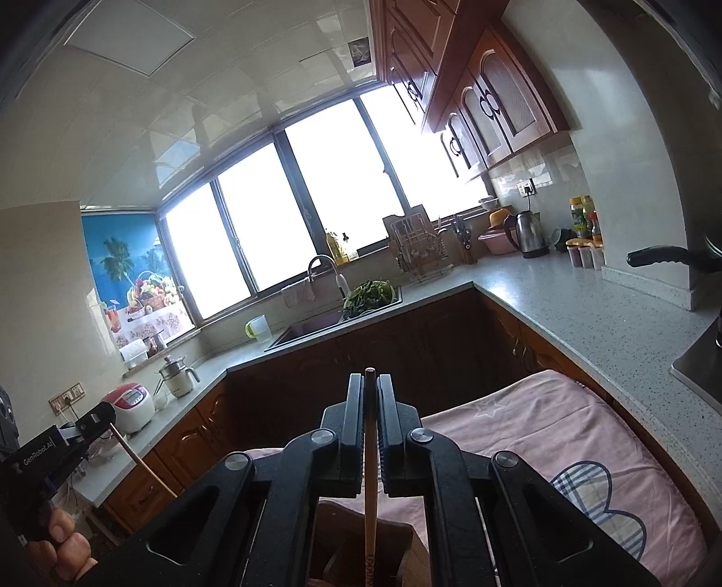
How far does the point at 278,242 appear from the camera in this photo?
79.12 inches

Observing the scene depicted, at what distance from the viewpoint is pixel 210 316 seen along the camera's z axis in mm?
2159

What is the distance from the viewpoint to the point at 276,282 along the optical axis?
2085 millimetres

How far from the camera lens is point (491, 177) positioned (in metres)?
1.66

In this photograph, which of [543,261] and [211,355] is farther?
[211,355]

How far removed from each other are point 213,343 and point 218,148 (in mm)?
1604

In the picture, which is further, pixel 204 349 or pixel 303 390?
pixel 204 349

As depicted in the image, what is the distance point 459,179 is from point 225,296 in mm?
2006

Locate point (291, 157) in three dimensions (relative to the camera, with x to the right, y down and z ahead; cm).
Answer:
(-57.2, -115.1, 182.0)

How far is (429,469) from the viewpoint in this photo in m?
0.07

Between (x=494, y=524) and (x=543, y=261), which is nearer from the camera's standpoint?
(x=494, y=524)

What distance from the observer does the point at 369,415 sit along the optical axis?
111mm

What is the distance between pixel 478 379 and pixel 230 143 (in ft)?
7.82

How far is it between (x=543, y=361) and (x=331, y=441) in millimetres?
777

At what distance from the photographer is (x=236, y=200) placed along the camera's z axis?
194.9 cm

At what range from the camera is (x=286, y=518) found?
1.83 inches

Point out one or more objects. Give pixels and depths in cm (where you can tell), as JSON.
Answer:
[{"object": "darker chopstick", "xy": [370, 506]}, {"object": "wooden holder", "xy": [334, 524], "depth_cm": 21.3}]

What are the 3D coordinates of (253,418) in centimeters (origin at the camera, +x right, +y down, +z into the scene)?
(-69.3, 66.4, 150.7)
